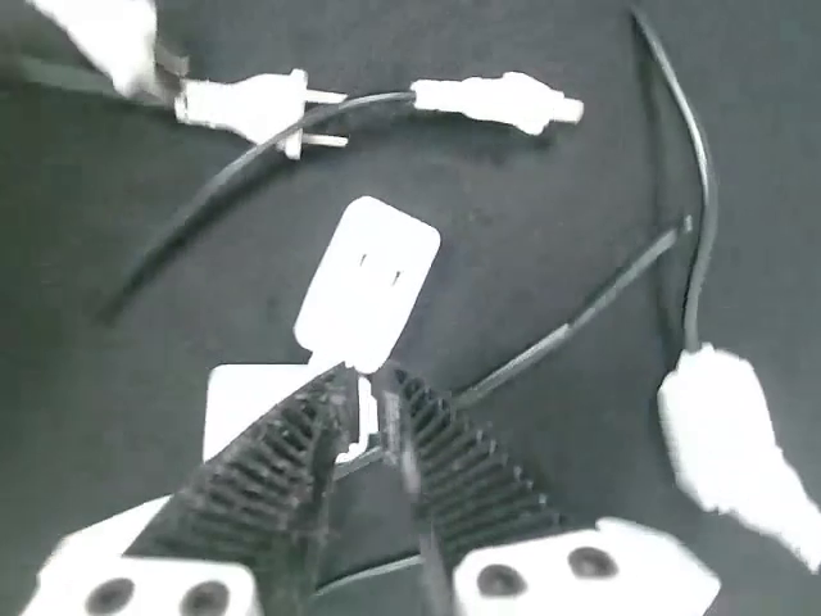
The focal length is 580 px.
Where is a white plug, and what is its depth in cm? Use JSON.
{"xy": [517, 99], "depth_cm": 18.8}
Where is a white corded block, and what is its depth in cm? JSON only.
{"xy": [731, 467], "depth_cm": 22.2}
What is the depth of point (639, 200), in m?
0.218
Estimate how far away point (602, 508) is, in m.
0.244
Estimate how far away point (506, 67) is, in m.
0.198
